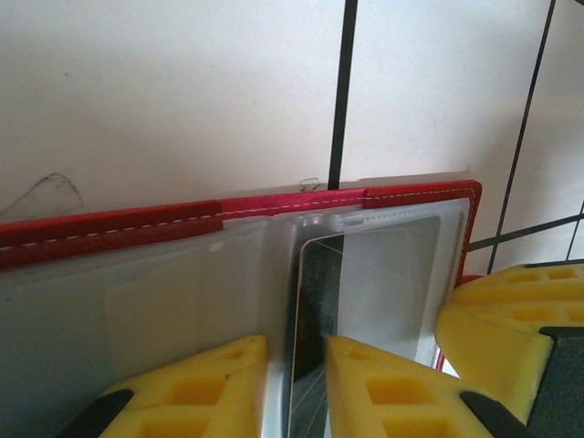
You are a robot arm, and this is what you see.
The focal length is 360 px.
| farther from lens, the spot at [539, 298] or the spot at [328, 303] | The spot at [539, 298]. |
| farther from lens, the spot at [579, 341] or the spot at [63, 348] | The spot at [579, 341]. |
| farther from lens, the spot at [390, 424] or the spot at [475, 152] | The spot at [475, 152]. |
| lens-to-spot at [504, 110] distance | 134 millimetres. |
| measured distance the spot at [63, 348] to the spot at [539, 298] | 135 millimetres. |
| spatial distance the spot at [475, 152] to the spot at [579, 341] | 69 millimetres. |
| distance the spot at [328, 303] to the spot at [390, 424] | 42 millimetres. |
